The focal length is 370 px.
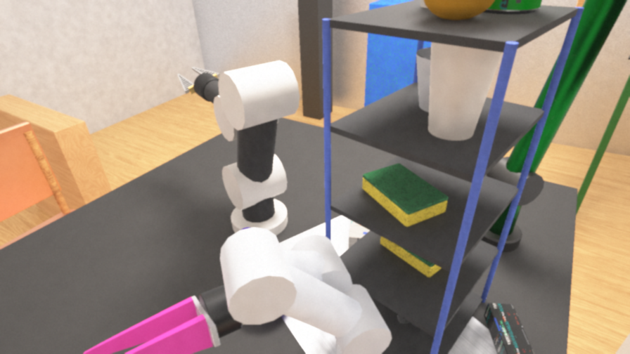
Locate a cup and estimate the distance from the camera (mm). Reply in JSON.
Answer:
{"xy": [458, 88], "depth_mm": 404}

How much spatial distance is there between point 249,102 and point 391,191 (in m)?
0.294

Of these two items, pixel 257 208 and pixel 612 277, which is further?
pixel 612 277

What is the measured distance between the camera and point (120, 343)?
0.411 meters

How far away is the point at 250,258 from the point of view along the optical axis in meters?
0.356

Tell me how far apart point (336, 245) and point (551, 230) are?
535 mm

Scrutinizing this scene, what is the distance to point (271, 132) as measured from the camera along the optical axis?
742 mm

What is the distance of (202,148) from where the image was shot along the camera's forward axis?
1.323 m

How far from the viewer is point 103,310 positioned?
0.737 meters

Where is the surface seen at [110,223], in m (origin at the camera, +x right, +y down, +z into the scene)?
(-0.543, 0.124, 0.971)

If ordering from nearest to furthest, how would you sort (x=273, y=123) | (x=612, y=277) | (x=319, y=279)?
(x=319, y=279) < (x=273, y=123) < (x=612, y=277)

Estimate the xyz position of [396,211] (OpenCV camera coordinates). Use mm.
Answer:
(116, 50, 522)

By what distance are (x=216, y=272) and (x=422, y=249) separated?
510 mm

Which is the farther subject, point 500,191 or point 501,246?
point 501,246

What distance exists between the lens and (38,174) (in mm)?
1374

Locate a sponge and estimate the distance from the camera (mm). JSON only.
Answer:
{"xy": [404, 194], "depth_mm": 531}

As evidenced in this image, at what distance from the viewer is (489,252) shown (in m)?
0.649

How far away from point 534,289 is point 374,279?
15.33 inches

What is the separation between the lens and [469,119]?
1.399ft
